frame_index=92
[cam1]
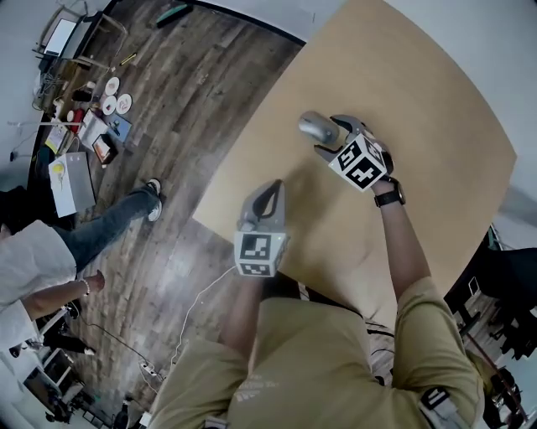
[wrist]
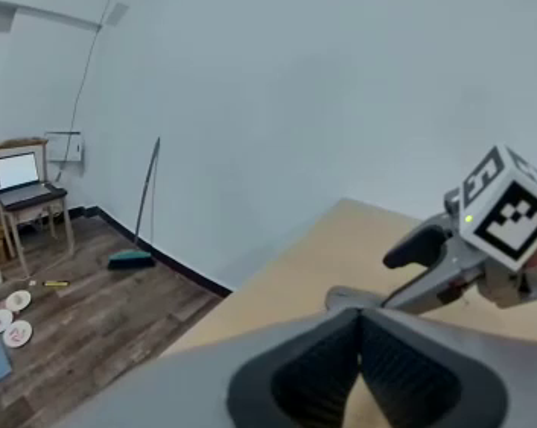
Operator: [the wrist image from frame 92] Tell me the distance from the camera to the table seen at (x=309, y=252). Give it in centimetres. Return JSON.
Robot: {"result_cm": 44.1}
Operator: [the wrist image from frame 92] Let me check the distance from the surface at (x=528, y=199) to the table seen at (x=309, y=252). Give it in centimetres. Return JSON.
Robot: {"result_cm": 37.3}
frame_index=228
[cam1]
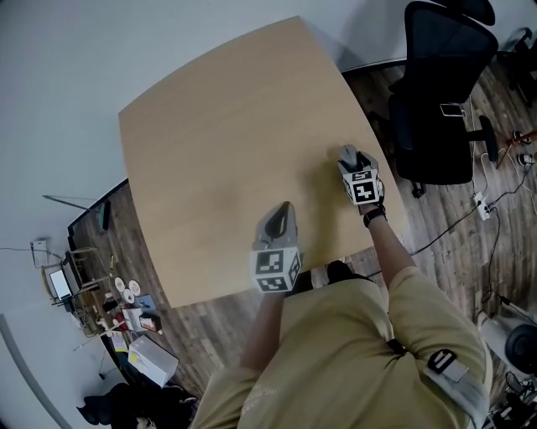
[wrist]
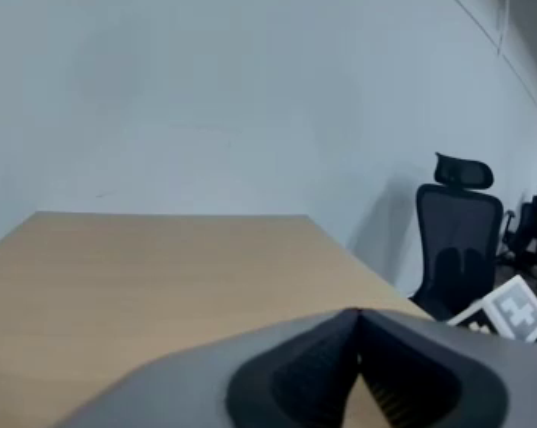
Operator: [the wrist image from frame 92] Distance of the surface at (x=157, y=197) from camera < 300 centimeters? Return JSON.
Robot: {"result": true}
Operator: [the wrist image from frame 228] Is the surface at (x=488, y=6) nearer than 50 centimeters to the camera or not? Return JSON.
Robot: {"result": false}
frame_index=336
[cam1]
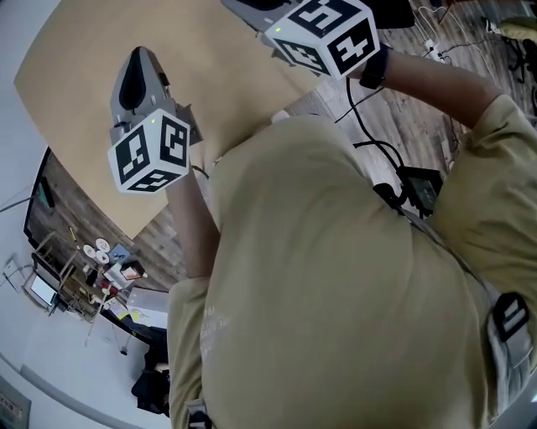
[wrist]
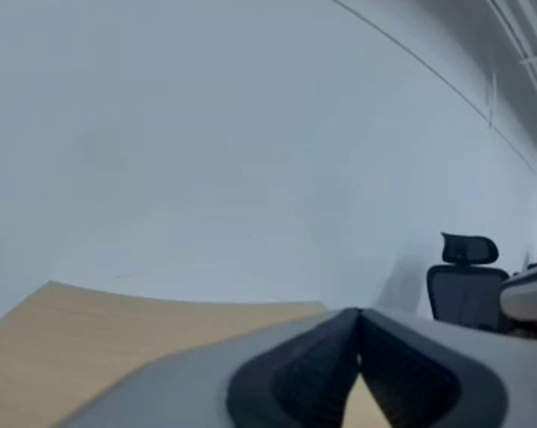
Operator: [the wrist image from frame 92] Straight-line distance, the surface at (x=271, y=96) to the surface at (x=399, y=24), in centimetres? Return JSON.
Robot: {"result_cm": 54.0}
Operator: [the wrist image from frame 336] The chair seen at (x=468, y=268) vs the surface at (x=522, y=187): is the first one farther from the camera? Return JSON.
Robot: {"result": false}
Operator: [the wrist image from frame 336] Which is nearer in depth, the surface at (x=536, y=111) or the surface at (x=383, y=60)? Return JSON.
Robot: {"result": "surface at (x=383, y=60)"}
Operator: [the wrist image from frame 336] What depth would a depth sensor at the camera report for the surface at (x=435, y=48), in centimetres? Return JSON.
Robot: {"result_cm": 97.5}
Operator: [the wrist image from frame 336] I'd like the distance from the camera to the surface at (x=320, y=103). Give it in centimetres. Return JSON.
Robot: {"result_cm": 83.8}
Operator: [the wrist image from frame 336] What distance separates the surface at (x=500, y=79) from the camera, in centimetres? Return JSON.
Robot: {"result_cm": 120.0}
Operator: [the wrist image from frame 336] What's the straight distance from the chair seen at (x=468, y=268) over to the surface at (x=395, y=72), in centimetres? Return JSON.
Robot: {"result_cm": 105.6}
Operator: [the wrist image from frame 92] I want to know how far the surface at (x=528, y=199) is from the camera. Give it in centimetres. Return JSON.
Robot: {"result_cm": 9.0}
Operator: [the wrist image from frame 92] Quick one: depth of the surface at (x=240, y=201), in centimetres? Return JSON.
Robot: {"result_cm": 103.5}
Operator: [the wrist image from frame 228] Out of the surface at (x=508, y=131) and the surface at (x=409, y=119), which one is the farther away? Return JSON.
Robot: {"result": "surface at (x=508, y=131)"}
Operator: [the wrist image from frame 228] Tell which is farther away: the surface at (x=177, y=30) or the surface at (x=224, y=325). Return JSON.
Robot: {"result": "surface at (x=177, y=30)"}
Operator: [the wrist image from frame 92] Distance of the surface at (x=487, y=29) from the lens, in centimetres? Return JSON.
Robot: {"result_cm": 38.8}
